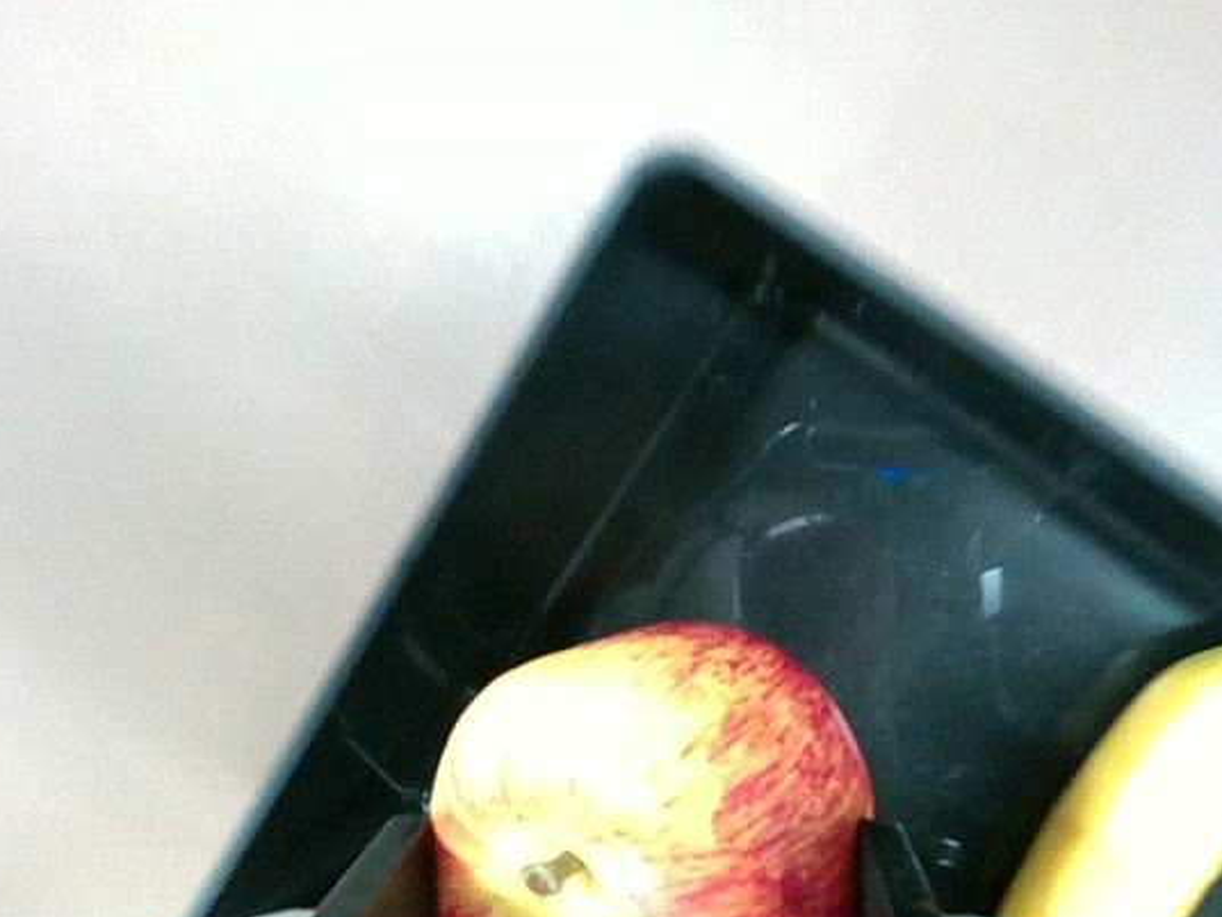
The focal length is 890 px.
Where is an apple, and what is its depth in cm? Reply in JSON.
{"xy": [650, 801], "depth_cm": 12.9}
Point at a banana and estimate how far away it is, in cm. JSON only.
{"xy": [1202, 751], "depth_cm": 22.4}
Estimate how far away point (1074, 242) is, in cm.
24.5
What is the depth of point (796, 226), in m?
0.19
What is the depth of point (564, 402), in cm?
22.0
